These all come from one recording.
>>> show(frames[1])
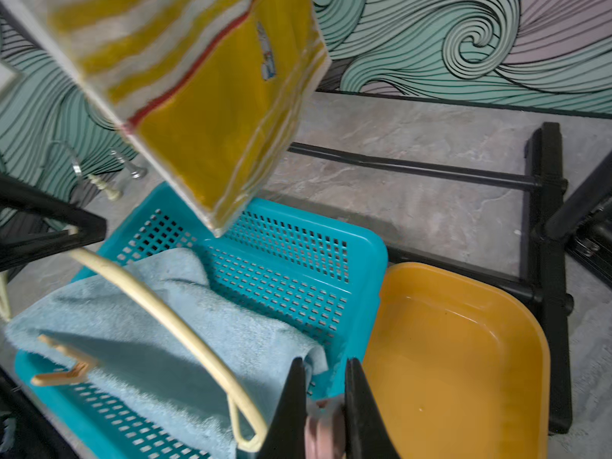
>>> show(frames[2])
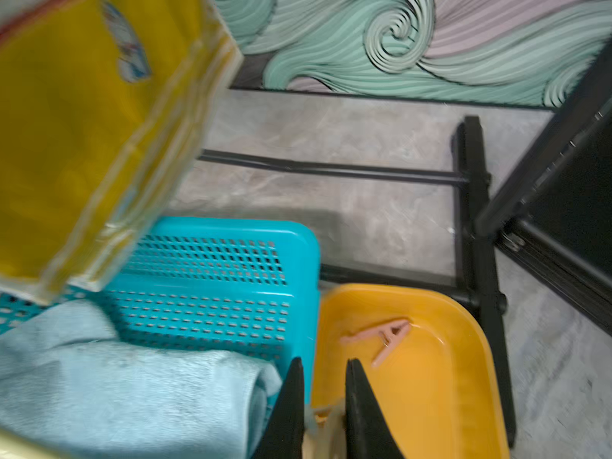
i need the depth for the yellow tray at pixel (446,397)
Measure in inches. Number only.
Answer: 9.7
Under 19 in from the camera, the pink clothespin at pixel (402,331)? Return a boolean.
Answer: True
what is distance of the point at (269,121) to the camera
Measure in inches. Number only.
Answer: 19.7
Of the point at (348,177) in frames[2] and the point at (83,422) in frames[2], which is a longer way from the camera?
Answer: point at (348,177) in frames[2]
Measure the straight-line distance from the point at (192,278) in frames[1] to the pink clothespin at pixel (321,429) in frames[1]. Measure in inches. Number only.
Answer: 14.8
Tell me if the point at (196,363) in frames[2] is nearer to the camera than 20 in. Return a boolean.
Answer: True
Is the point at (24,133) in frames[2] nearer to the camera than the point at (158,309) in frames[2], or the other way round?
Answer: point at (24,133) in frames[2]
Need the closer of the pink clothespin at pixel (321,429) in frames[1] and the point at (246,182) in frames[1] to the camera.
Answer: pink clothespin at pixel (321,429) in frames[1]
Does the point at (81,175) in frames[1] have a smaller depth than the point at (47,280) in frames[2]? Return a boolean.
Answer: False
